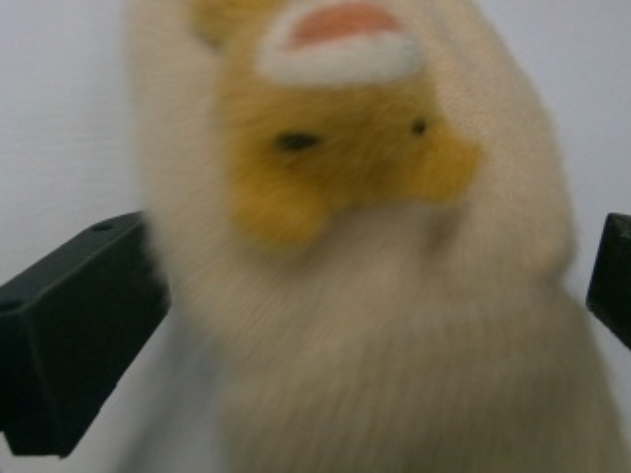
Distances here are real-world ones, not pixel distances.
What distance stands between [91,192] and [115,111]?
1.06 inches

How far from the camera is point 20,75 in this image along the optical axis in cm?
13.8

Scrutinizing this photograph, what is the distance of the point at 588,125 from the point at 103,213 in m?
0.157

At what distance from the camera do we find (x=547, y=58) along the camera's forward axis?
14.7 centimetres

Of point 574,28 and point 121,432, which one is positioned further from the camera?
point 574,28

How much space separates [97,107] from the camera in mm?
136

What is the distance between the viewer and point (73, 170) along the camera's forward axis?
12.9 centimetres

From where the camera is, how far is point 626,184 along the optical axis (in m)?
0.133

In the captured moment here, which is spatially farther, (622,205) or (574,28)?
(574,28)

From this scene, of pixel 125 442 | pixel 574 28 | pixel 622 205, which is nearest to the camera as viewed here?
pixel 125 442

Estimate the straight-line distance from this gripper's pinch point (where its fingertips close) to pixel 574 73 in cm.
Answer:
10.1

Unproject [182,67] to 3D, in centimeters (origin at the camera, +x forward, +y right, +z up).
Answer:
(11.8, -3.5, 4.5)

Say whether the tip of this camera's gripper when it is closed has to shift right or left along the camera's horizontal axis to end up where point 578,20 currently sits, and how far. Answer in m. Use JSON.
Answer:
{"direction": "right", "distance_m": 0.080}

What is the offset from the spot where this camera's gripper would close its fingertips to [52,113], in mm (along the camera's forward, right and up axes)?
(25, -98, 39)

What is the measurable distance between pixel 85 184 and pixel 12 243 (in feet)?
0.079

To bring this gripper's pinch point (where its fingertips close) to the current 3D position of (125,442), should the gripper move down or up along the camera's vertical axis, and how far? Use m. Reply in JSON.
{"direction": "down", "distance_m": 0.048}

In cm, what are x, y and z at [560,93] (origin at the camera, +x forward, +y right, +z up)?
(14.3, 8.6, 5.0)

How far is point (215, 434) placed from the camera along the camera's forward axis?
108 mm

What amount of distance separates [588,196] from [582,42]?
64 mm

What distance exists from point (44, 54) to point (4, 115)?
0.92 inches

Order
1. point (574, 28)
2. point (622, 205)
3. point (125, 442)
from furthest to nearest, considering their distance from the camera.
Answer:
point (574, 28)
point (622, 205)
point (125, 442)

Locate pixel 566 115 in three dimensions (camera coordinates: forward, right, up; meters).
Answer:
(0.140, 0.087, 0.042)

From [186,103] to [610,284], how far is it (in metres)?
0.103

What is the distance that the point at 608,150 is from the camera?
0.448 feet

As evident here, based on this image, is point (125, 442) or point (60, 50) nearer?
point (125, 442)

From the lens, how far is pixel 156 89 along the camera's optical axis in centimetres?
11.7

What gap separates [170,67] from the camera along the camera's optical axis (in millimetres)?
119
